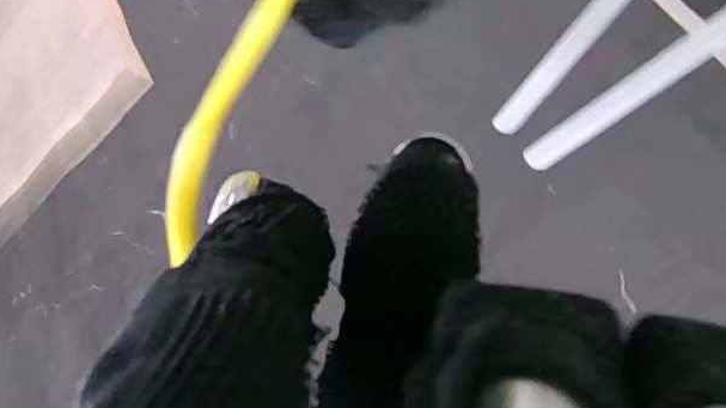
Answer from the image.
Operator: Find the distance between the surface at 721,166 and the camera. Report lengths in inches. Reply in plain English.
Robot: The distance from the camera to the surface at 721,166 is 19.1 in.
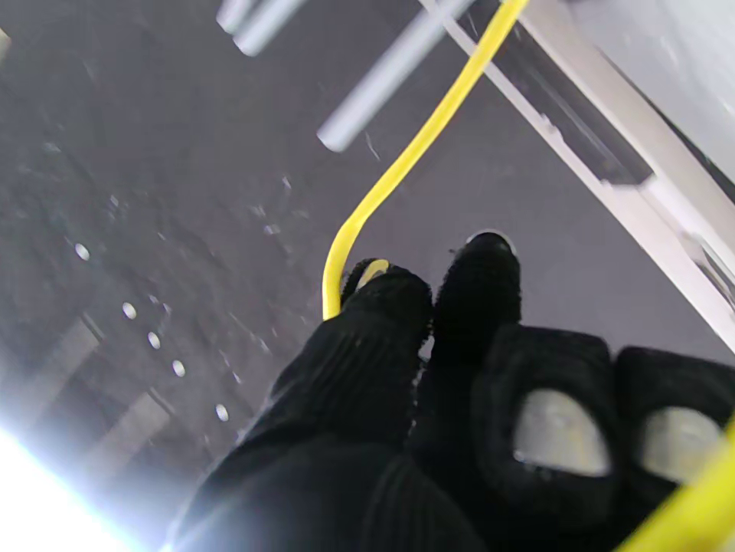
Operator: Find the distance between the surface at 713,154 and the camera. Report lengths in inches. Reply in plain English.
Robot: The distance from the camera to the surface at 713,154 is 14.2 in.
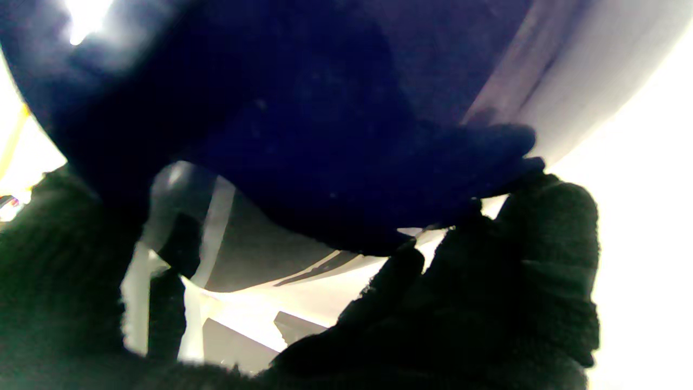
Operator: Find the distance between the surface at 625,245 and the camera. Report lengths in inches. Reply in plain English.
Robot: The distance from the camera to the surface at 625,245 is 5.7 in.
